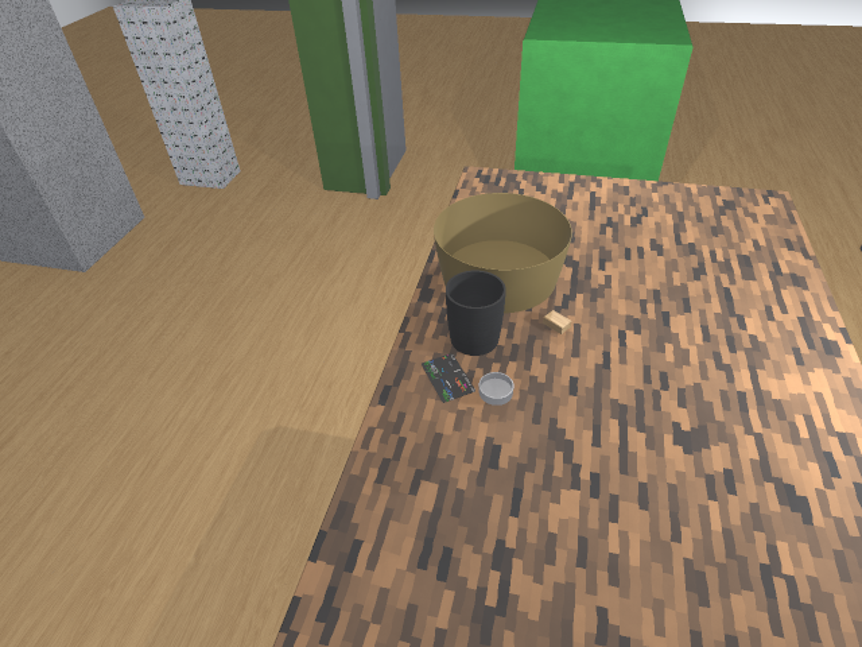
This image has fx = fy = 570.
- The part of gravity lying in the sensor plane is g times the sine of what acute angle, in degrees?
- 47°.
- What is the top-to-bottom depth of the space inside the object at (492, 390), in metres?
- 0.012 m.
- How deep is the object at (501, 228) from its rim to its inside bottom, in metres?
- 0.096 m.
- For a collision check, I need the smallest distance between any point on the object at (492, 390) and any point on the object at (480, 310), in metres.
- 0.050 m.
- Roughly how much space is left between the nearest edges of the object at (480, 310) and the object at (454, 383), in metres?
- 0.011 m.
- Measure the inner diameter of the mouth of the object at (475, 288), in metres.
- 0.083 m.
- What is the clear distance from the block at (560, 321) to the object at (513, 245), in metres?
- 0.032 m.
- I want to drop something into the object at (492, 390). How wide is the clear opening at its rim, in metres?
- 0.047 m.
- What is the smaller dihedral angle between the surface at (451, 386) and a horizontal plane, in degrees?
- 0°.
